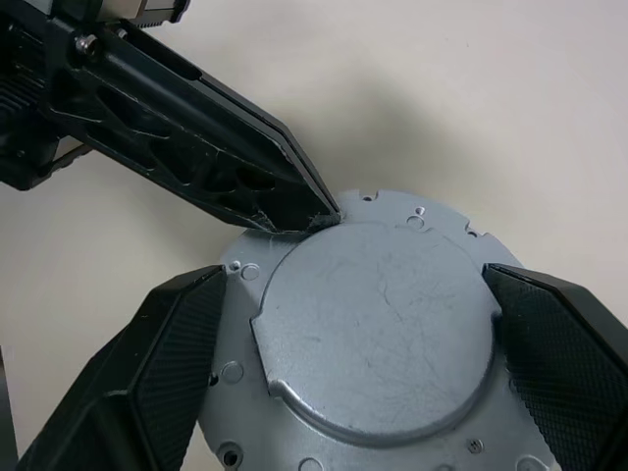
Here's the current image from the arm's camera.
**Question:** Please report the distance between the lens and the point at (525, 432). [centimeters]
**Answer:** around 7.6 cm

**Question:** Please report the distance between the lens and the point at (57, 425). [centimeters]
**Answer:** around 5.3 cm

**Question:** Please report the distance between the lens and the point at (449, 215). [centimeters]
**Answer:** around 11.2 cm

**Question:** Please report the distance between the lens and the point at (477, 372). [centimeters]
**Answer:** around 8.2 cm

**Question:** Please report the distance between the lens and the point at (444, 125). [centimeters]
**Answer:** around 20.0 cm

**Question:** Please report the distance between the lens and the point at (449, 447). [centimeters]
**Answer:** around 7.5 cm

